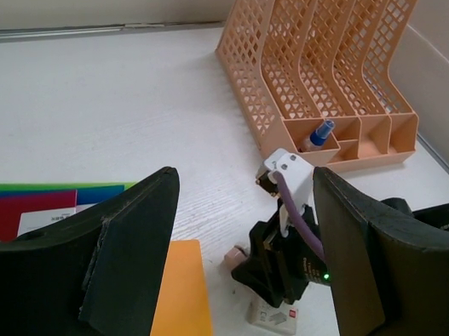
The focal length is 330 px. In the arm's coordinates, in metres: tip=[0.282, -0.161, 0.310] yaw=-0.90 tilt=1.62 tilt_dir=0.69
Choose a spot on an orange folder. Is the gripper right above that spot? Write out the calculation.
Orange folder: at (182, 310)
Spot straight below the gripper: (155, 325)
Gap right in the image ≈ 0.022 m
Gap up in the image ≈ 0.008 m
Image right, in the arm's axes = (cos(yaw), sin(yaw)) = (cos(-0.90), sin(-0.90)) = (0.622, -0.783)
Image up, in the arm's axes = (-sin(yaw), cos(yaw)) = (0.783, 0.622)
Move = gap right × image right + gap up × image up = 0.022 × (0.622, -0.783) + 0.008 × (0.783, 0.622) = (0.020, -0.012) m
New position = tip + move = (0.282, -0.161) + (0.020, -0.012) = (0.302, -0.173) m
Length of the move = √(0.020² + (-0.012)²) = 0.023 m
Lined up (within 0.02 m)? 0.023 ≥ 0.02, so no
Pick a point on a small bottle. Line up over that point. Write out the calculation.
Small bottle: at (315, 140)
Spot straight below the gripper: (155, 325)
Gap right in the image ≈ 0.171 m
Gap up in the image ≈ 0.237 m
Image right, in the arm's axes = (cos(yaw), sin(yaw)) = (cos(-0.90), sin(-0.90)) = (0.622, -0.783)
Image up, in the arm's axes = (-sin(yaw), cos(yaw)) = (0.783, 0.622)
Move = gap right × image right + gap up × image up = 0.171 × (0.622, -0.783) + 0.237 × (0.783, 0.622) = (0.292, 0.014) m
New position = tip + move = (0.282, -0.161) + (0.292, 0.014) = (0.574, -0.147) m
Length of the move = √(0.292² + 0.014²) = 0.292 m
Lined up before moving (within 0.02 m)? 0.292 ≥ 0.02, so no
